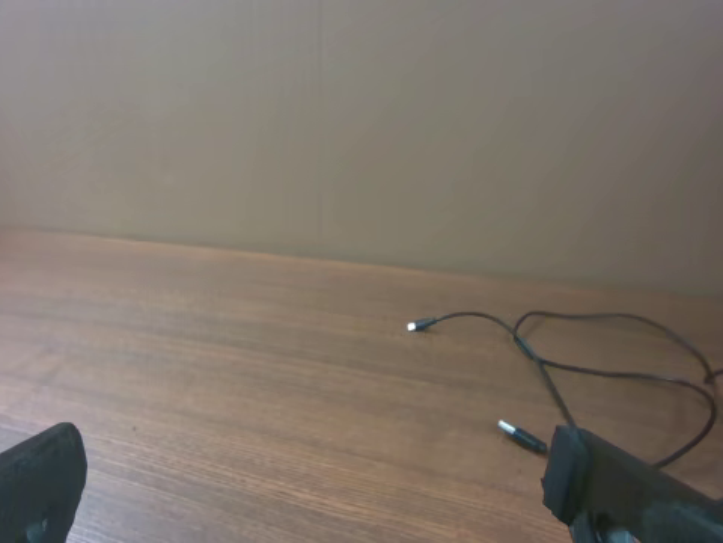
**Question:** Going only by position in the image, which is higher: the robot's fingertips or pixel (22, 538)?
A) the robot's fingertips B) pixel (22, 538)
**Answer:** A

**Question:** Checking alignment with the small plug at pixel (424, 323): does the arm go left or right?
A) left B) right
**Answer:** B

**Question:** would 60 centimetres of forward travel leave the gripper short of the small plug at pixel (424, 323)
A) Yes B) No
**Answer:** B

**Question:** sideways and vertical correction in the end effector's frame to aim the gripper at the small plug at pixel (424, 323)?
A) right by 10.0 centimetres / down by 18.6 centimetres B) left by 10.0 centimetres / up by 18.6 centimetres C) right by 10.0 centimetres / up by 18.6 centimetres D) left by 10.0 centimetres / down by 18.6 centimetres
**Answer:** A

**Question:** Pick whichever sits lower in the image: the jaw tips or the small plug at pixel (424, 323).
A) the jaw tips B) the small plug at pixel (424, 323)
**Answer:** A

